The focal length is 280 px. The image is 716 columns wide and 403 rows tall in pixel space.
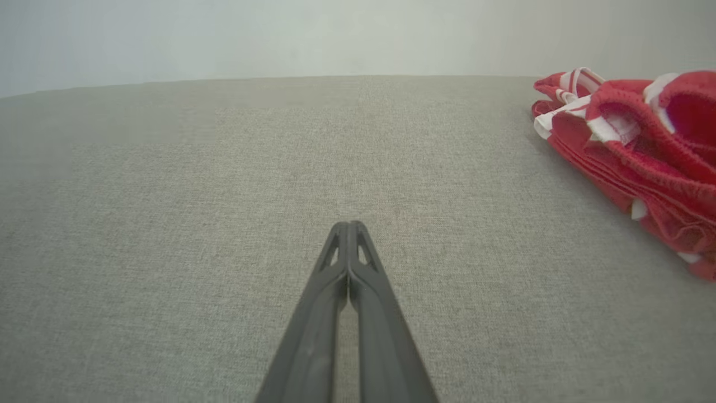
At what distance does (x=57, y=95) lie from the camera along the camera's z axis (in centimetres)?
34.5

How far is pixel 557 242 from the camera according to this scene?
0.536ft

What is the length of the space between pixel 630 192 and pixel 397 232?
0.147m

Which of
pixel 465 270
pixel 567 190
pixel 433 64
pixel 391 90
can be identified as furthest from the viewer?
pixel 433 64

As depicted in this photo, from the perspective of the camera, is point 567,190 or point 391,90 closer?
point 567,190

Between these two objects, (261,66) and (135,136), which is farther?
(261,66)

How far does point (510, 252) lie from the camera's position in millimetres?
160

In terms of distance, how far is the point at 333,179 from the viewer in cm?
20.2

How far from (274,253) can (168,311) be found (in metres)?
0.060

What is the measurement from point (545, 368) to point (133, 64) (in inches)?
31.32

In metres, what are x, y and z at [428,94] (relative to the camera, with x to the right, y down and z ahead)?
(0.081, -0.149, 0.316)

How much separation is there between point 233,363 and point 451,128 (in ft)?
0.797

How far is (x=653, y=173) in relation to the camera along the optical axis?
14.4 centimetres

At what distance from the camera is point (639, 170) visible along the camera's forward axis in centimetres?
15.2

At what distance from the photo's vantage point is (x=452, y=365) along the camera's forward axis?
0.123 meters

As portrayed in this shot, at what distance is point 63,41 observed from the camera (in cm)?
51.3

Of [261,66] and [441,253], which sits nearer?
[441,253]

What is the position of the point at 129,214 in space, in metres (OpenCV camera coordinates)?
(-0.153, -0.006, 0.179)

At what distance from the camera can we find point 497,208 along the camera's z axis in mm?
182

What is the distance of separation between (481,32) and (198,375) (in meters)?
0.637

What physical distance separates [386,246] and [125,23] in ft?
2.284

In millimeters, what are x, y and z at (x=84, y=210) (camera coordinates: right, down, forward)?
(-188, -9, 181)

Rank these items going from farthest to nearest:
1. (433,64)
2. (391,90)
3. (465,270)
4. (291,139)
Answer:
(433,64) → (391,90) → (291,139) → (465,270)
